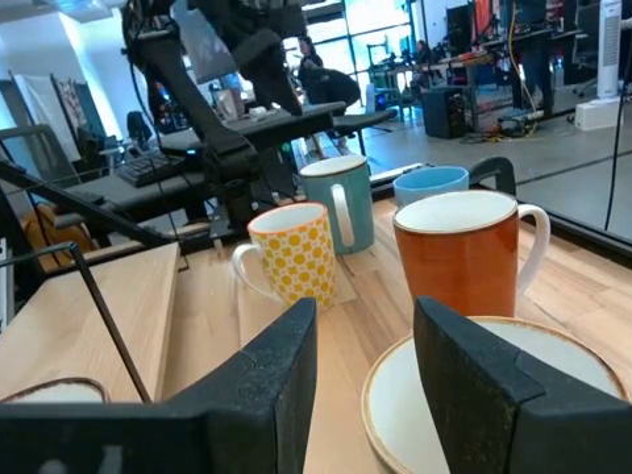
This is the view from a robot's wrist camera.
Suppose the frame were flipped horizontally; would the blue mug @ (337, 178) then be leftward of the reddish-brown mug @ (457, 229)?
no
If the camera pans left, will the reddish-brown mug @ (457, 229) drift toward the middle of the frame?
no
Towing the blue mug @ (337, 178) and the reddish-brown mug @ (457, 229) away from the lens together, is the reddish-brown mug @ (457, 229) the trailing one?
yes
